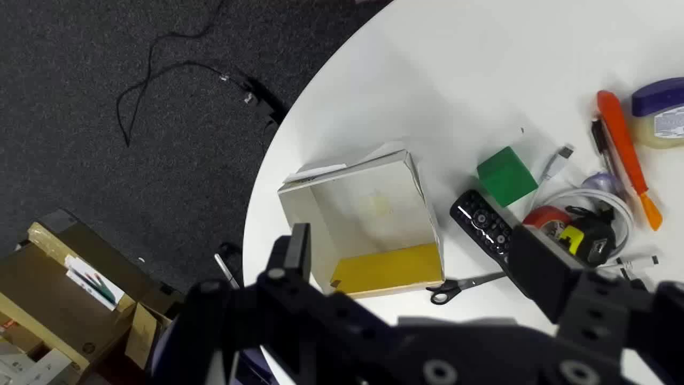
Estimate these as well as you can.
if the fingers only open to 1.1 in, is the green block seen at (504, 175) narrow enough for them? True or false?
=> False
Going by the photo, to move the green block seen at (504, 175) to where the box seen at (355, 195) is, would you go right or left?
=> Left
